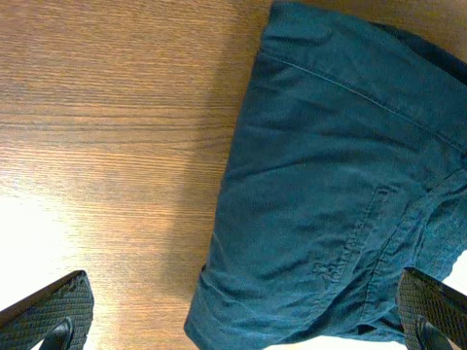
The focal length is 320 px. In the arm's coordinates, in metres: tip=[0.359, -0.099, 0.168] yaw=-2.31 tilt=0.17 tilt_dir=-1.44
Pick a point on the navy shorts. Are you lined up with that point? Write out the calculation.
Navy shorts: pixel (385, 140)
Spot straight below the gripper: (222, 147)
Offset right in the image ≈ 0.125 m
Offset up in the image ≈ 0.011 m
Image right, in the arm's axes = (cos(yaw), sin(yaw)) = (cos(-2.31), sin(-2.31)) = (-0.674, -0.739)
Image up, in the arm's axes = (-sin(yaw), cos(yaw)) = (0.739, -0.674)
Move = offset right · image right + offset up · image up = 0.125 · (-0.674, -0.739) + 0.011 · (0.739, -0.674) = (-0.076, -0.100) m
New position = tip + move = (0.359, -0.099) + (-0.076, -0.100) = (0.283, -0.199) m
Distance to move = √((-0.076)² + (-0.100)²) = 0.126 m
Lined up (within 0.02 m)? 0.126 ≥ 0.02, so no
